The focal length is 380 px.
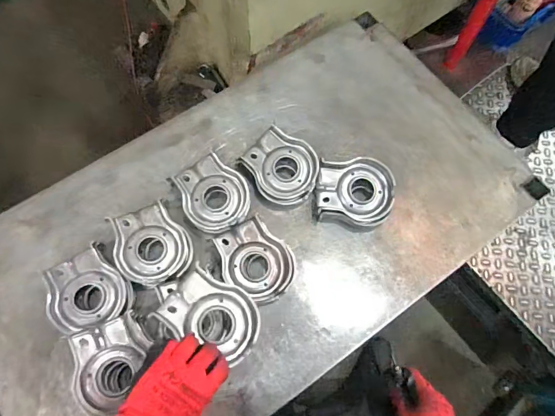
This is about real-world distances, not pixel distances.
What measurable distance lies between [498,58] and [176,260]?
125.5cm

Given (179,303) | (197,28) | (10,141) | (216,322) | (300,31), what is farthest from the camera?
(10,141)

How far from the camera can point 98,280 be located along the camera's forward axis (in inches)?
22.38

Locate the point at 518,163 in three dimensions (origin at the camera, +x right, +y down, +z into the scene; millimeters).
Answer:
(423, -78, 662)

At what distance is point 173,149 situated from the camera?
0.670 meters

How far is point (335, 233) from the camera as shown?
627 mm

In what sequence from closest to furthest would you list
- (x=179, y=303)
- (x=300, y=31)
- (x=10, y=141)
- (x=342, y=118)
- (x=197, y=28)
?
(x=179, y=303) → (x=342, y=118) → (x=300, y=31) → (x=197, y=28) → (x=10, y=141)

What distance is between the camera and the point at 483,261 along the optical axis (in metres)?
1.069

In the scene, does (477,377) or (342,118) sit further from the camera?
(477,377)

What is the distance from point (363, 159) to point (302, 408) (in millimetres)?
390

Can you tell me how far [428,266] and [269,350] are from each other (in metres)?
0.283

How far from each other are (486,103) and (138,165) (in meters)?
1.140

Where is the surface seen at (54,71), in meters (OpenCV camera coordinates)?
(-0.974, -0.596, 1.659)

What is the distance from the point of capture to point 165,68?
4.409 ft

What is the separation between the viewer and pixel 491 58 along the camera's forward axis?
4.117ft

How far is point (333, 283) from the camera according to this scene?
60.0 cm

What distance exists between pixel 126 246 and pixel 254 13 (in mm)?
459

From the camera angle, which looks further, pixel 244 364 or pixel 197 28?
pixel 197 28

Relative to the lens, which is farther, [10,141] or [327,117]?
[10,141]

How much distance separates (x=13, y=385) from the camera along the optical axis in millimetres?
544

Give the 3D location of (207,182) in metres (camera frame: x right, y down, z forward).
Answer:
(-0.112, -0.041, 0.612)

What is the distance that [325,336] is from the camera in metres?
0.567

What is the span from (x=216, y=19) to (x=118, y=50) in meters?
0.662
